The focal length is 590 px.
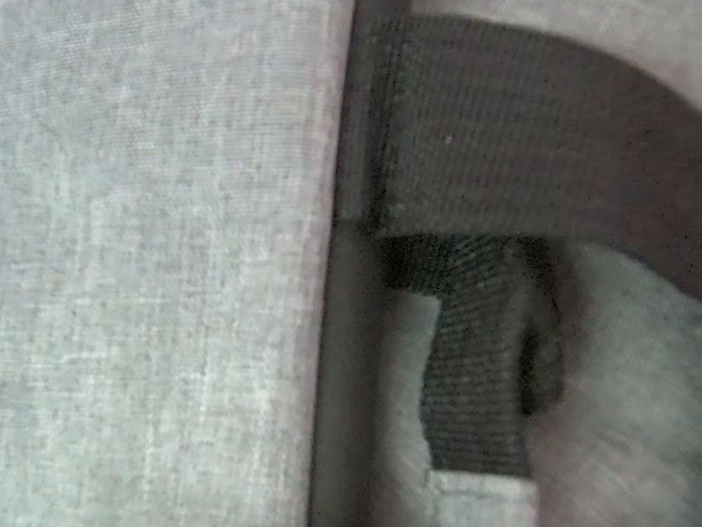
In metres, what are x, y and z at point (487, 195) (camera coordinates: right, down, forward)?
(0.018, -0.008, 0.086)

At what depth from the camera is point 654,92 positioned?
9.3cm

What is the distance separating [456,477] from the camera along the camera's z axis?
0.08 meters

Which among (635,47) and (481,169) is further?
(635,47)

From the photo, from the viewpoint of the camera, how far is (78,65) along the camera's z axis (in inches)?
4.34

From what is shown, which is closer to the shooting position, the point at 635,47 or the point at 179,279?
the point at 179,279

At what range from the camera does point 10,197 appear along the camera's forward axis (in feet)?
0.35

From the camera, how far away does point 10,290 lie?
3.92 inches

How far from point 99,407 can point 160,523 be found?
2.1 centimetres

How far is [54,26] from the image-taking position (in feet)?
0.38

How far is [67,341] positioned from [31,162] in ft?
0.11

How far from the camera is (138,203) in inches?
3.84

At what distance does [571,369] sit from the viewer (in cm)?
9.8

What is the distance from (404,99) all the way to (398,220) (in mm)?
17

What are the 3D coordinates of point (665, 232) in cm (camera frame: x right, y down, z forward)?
(4.1, -0.3, 8.5)

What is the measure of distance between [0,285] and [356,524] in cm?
7.5
